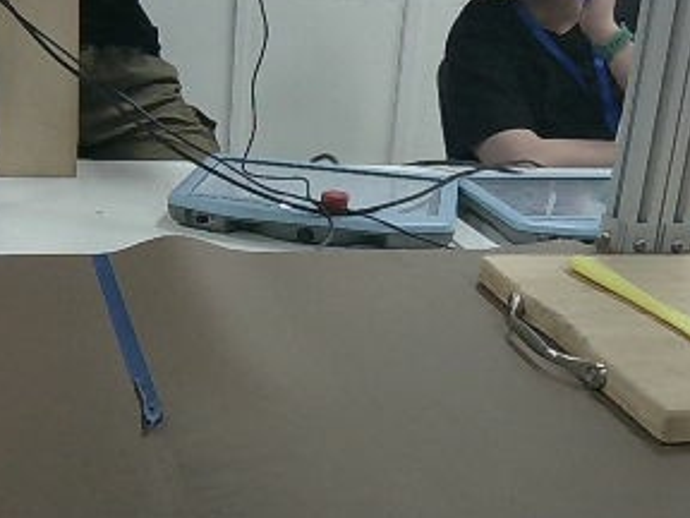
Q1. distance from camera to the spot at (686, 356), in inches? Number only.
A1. 23

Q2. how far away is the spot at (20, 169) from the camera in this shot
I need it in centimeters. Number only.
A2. 128

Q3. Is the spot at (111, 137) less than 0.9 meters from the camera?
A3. No.

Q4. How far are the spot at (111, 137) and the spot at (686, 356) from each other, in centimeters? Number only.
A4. 117

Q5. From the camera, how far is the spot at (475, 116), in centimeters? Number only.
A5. 185

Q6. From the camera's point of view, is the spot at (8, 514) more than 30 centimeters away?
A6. Yes.

